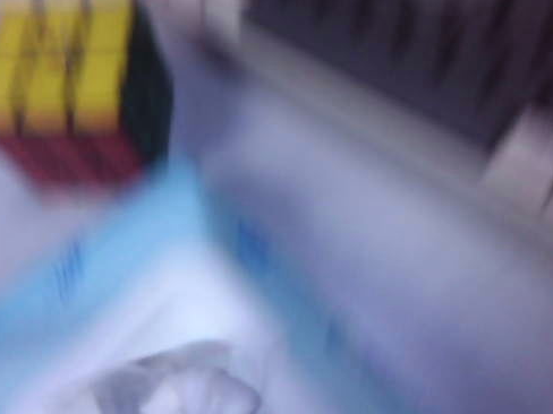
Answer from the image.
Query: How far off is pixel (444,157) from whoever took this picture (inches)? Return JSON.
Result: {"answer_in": 7.9}
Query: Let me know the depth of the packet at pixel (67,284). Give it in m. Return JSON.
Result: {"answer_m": 0.187}
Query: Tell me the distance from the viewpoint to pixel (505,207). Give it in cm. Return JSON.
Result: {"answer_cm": 19.8}
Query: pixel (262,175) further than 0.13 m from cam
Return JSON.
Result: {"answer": true}
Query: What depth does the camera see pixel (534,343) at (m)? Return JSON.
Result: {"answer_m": 0.200}
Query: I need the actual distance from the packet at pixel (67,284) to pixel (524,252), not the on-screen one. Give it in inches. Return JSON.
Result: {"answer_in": 7.1}
